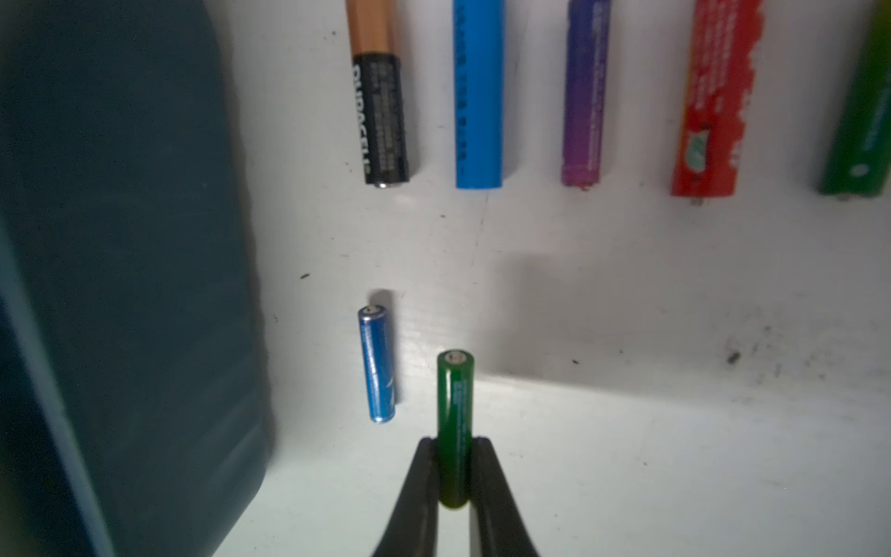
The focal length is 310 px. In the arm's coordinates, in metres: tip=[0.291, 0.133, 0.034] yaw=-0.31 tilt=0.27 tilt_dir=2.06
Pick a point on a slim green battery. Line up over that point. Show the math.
Slim green battery: pixel (454, 401)
Spot straight below the gripper: (447, 456)
Gap right in the image ≈ 0.003 m
Gap up in the image ≈ 0.023 m
Image right, in the arm's axes = (cos(yaw), sin(yaw)) = (cos(-0.31), sin(-0.31)) = (0.952, -0.305)
Image up, in the arm's axes = (-sin(yaw), cos(yaw)) = (0.305, 0.952)
Move = gap right × image right + gap up × image up = 0.003 × (0.952, -0.305) + 0.023 × (0.305, 0.952) = (0.010, 0.021) m
Target = tip + move = (0.291, 0.133) + (0.010, 0.021) = (0.301, 0.154) m
Distance to move = √(0.010² + 0.021²) = 0.023 m
Lined up to begin with (within 0.02 m)? 0.023 ≥ 0.02, so no
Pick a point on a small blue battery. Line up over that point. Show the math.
Small blue battery: pixel (377, 366)
Spot straight below the gripper: (447, 456)
Gap right in the image ≈ -0.031 m
Gap up in the image ≈ 0.014 m
Image right, in the arm's axes = (cos(yaw), sin(yaw)) = (cos(-0.31), sin(-0.31)) = (0.952, -0.305)
Image up, in the arm's axes = (-sin(yaw), cos(yaw)) = (0.305, 0.952)
Move = gap right × image right + gap up × image up = -0.031 × (0.952, -0.305) + 0.014 × (0.305, 0.952) = (-0.025, 0.023) m
Target = tip + move = (0.291, 0.133) + (-0.025, 0.023) = (0.266, 0.156) m
Distance to move = √((-0.025)² + 0.023²) = 0.034 m
Lined up to begin with (within 0.02 m)? 0.034 ≥ 0.02, so no
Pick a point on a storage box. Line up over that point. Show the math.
Storage box: pixel (121, 241)
Spot straight below the gripper: (447, 456)
Gap right in the image ≈ -0.078 m
Gap up in the image ≈ 0.062 m
Image right, in the arm's axes = (cos(yaw), sin(yaw)) = (cos(-0.31), sin(-0.31)) = (0.952, -0.305)
Image up, in the arm's axes = (-sin(yaw), cos(yaw)) = (0.305, 0.952)
Move = gap right × image right + gap up × image up = -0.078 × (0.952, -0.305) + 0.062 × (0.305, 0.952) = (-0.055, 0.083) m
Target = tip + move = (0.291, 0.133) + (-0.055, 0.083) = (0.236, 0.216) m
Distance to move = √((-0.055)² + 0.083²) = 0.100 m
Lined up to begin with (within 0.02 m)? 0.100 ≥ 0.02, so no
